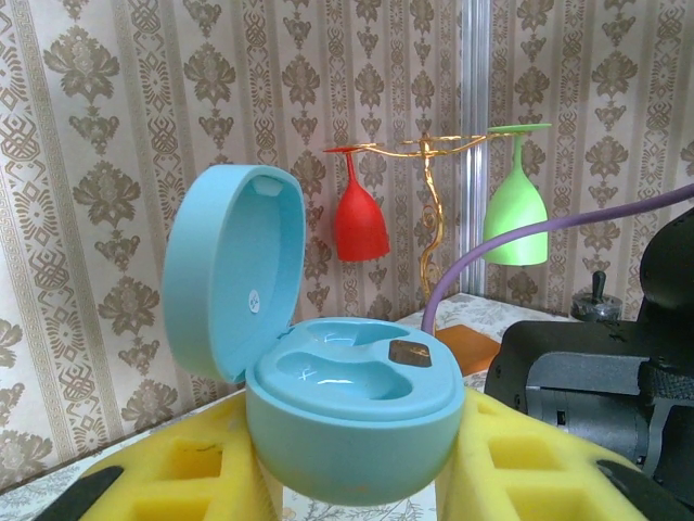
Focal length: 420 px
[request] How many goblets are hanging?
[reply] There are two goblets hanging.
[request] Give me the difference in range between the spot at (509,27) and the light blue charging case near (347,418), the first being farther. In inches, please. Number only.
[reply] 29.8
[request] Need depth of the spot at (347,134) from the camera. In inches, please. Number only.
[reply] 27.5
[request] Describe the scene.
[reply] Yellow gripper fingers hold an open, light blue case with two empty hollows above a table with a floral pattern. Behind it, a red and a green goblet hang upside down from a gold-colored stand against a patterned wall. A black device and a purple cable are on the right.
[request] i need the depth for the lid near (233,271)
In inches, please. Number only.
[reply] 3.2
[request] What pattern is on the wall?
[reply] Ornate floral motifs and vertical stripes
